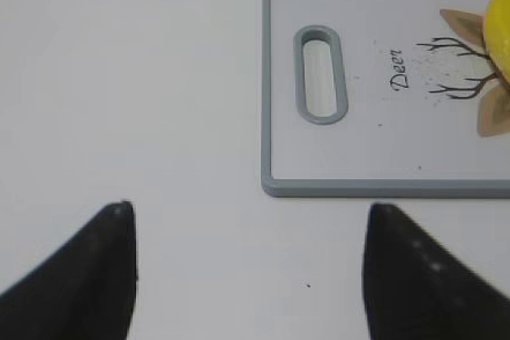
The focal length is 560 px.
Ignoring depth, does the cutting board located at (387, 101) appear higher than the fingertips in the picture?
yes
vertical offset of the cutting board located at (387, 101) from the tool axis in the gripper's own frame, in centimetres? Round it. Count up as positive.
-9
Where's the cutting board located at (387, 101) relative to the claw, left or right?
right
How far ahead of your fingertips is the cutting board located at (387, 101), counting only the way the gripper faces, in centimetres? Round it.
31
